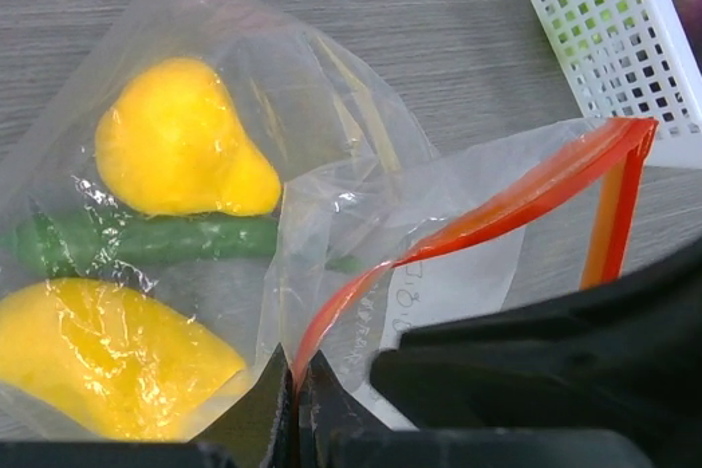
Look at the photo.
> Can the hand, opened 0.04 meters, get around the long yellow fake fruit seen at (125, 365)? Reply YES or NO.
NO.
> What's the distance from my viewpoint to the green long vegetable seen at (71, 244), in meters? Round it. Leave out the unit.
0.26
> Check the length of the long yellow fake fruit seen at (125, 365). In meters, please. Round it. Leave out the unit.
0.10
